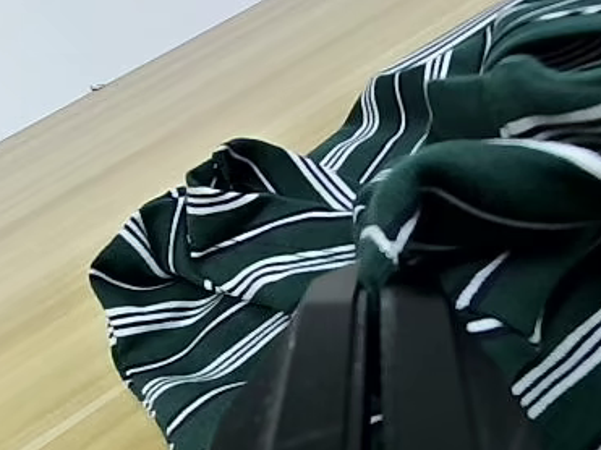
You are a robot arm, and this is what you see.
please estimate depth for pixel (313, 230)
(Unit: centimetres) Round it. 18 cm.
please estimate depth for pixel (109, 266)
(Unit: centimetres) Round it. 23 cm.
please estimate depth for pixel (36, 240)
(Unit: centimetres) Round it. 35 cm.
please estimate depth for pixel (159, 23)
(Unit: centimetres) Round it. 66 cm.
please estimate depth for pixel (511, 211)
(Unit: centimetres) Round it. 9 cm.
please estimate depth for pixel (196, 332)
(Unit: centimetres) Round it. 17 cm.
